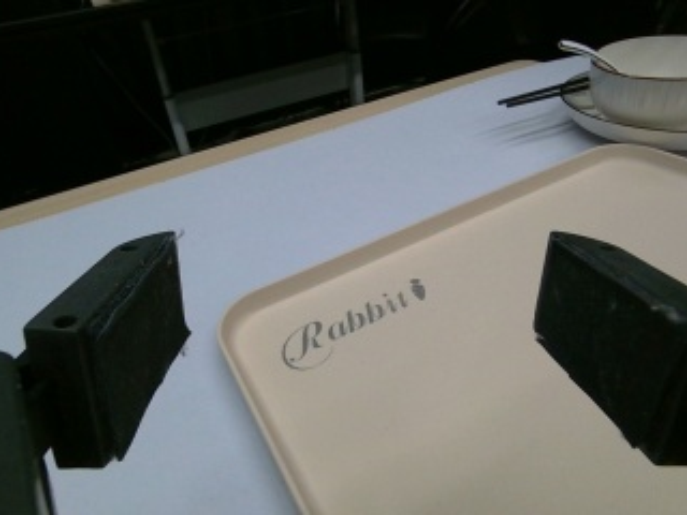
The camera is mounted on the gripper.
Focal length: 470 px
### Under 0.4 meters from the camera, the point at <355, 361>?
Yes

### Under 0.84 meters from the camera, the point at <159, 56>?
No

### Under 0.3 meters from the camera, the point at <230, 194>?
No

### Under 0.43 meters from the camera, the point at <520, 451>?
Yes

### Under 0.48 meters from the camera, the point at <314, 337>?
Yes

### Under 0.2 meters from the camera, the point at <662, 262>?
No

